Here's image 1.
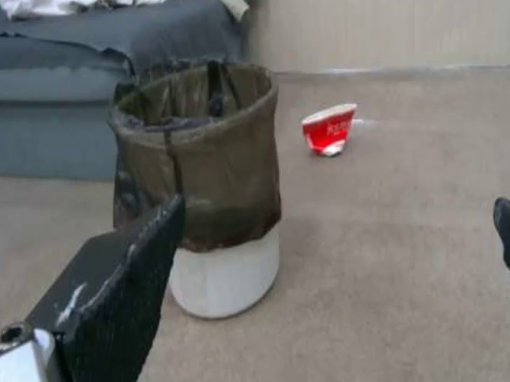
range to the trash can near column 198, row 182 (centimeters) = 48.7
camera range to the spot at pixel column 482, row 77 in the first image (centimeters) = 123.1
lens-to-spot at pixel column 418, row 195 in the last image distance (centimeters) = 75.9
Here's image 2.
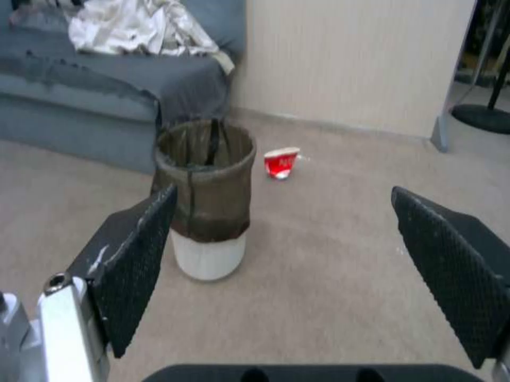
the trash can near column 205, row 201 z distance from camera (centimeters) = 53.8
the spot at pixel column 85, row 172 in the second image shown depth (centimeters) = 98.4
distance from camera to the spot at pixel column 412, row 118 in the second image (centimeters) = 139.2
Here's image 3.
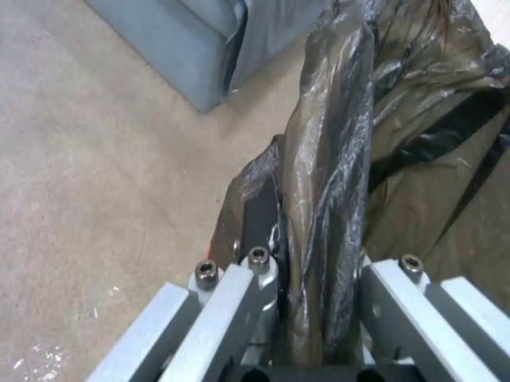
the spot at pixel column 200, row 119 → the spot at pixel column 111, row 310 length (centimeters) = 33.7
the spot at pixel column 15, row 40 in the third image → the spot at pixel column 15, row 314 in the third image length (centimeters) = 39.7
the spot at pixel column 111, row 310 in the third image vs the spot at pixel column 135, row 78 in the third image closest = spot at pixel column 111, row 310 in the third image
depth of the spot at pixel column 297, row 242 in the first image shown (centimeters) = 69.9
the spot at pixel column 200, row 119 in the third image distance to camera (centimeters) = 57.8
